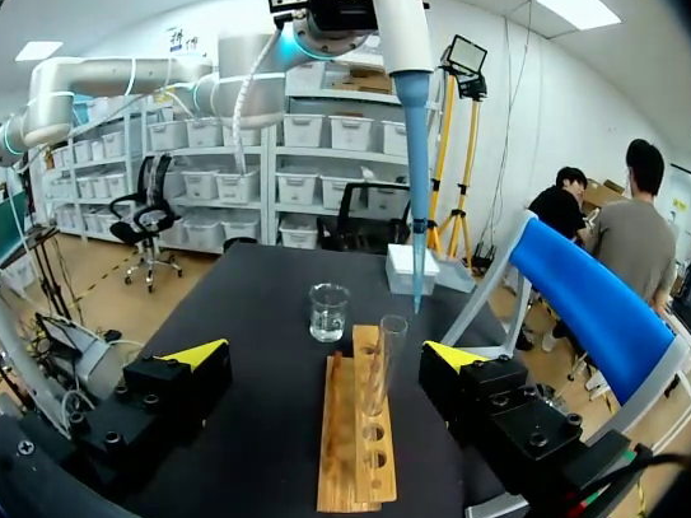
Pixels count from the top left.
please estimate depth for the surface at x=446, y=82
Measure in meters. 1.40 meters
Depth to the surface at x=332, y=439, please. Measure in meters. 0.27 meters
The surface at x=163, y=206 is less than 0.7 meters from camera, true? nope
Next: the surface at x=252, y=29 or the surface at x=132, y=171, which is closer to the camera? the surface at x=252, y=29
